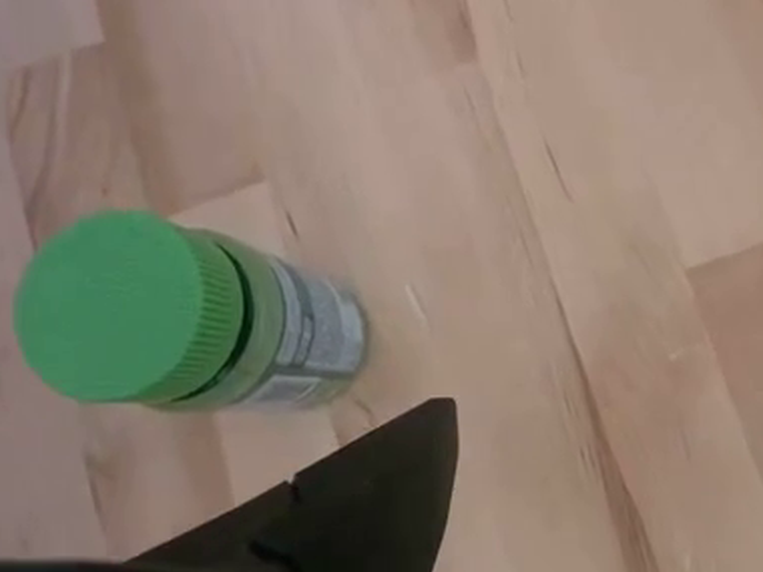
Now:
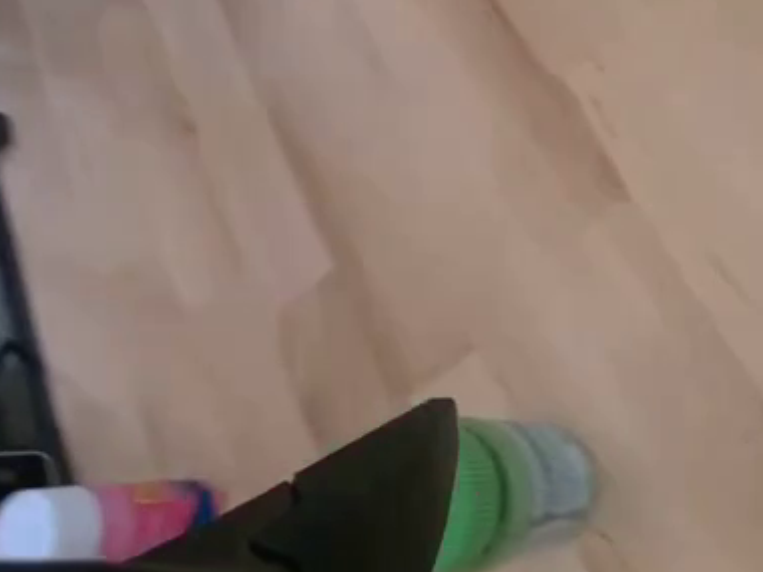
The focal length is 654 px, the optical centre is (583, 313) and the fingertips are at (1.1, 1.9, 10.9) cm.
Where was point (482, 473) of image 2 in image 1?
[224, 294]
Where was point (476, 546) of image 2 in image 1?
[202, 375]
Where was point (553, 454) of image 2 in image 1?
[322, 305]
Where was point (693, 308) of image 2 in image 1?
[513, 190]
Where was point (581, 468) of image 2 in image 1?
[354, 330]
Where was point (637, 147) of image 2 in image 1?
[500, 9]
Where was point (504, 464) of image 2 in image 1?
[254, 292]
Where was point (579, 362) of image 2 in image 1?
[379, 219]
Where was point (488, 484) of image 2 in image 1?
[230, 308]
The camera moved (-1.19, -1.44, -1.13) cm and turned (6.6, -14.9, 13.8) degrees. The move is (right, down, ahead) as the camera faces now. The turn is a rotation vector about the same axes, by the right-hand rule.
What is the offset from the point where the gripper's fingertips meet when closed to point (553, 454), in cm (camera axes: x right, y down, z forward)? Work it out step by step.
Same point in image 1: (322, 305)
Lens distortion: small
With the camera's turn undone = (322, 305) rotated by (-6.6, 14.9, -13.8) degrees = (515, 418)
Parallax in x = 515 - 553 = -38 px
Pixels from centre = 515 - 583 = -68 px
Depth = (focal length * move right - pixels from centre * move ahead) / parallax = (654 * (-1.19) - (-68) * (-1.13)) / (-38) = (-778.26 - 76.84) / (-38) = -855.1 / (-38) = 22.5 cm
Right of the camera = (x - centre x) * depth / focal length = (553 - 583) * 22.5 / 654 = -1.0 cm
Down from the camera = (y - centre y) * depth / focal length = (454 - 313) * 22.5 / 654 = 4.9 cm
From the fingertips = (right, down, depth) - fingertips = (-1.0, 4.9, 22.5) - (1.1, 1.9, 10.9) = (-2.1, 3.0, 11.6) cm
If I closed now, would that point be between the fingertips? no
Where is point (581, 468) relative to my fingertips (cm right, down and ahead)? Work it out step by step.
Same point in image 1: (354, 330)
Lens distortion: small
With the camera's turn undone = (354, 330) rotated by (-6.6, 14.9, -13.8) degrees = (548, 435)
Parallax in x = 548 - 581 = -33 px
Pixels from centre = 548 - 583 = -35 px
Depth = (focal length * move right - pixels from centre * move ahead) / parallax = (654 * (-1.19) - (-35) * (-1.13)) / (-33) = (-778.26 - 39.55) / (-33) = -817.81 / (-33) = 24.8 cm
Right of the camera = (x - centre x) * depth / focal length = (581 - 583) * 24.8 / 654 = -0.1 cm
Down from the camera = (y - centre y) * depth / focal length = (468 - 313) * 24.8 / 654 = 5.9 cm
From the fingertips = (right, down, depth) - fingertips = (-0.1, 5.9, 24.8) - (1.1, 1.9, 10.9) = (-1.2, 4.0, 13.9) cm
If I closed now, would that point be between the fingertips? no
